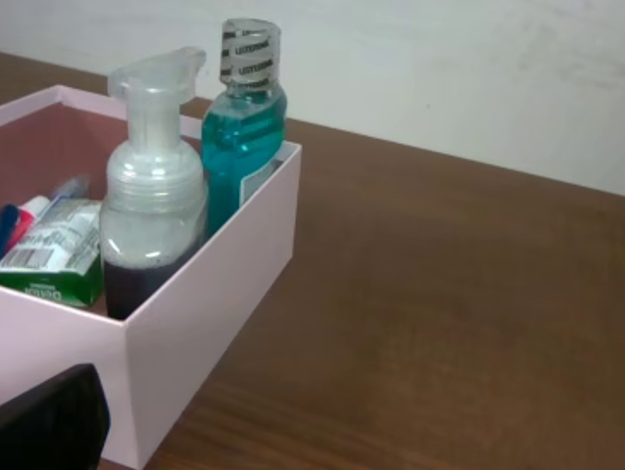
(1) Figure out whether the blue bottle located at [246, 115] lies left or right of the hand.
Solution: Left
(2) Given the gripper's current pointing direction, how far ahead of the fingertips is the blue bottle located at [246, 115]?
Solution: 8.6 inches
